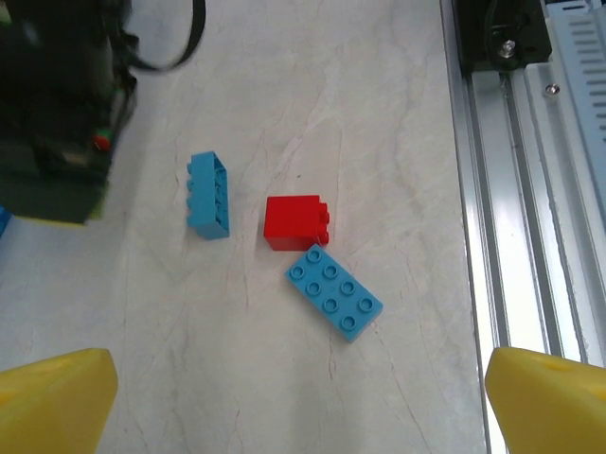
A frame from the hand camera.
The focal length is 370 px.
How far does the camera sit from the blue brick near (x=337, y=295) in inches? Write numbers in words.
Ten inches
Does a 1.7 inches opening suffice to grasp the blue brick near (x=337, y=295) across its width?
Yep
